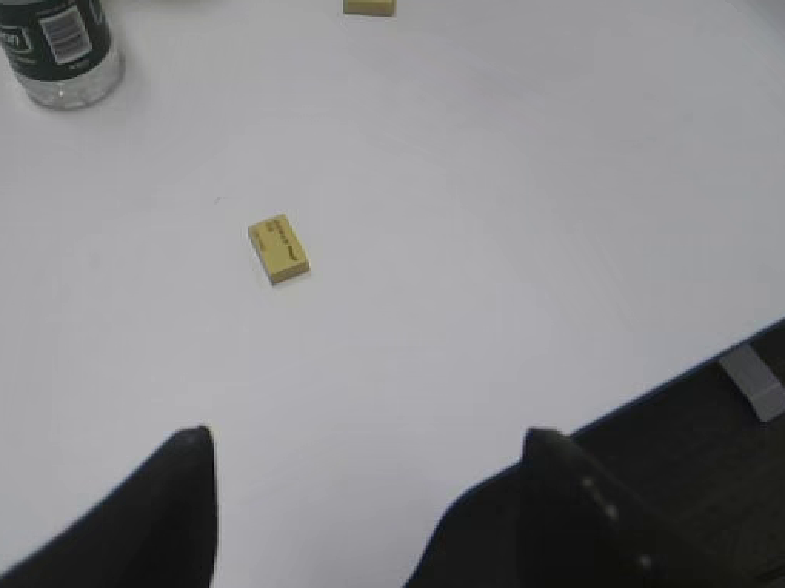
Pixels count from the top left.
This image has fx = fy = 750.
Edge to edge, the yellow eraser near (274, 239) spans 20 millimetres.
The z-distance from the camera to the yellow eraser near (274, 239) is 386 millimetres.
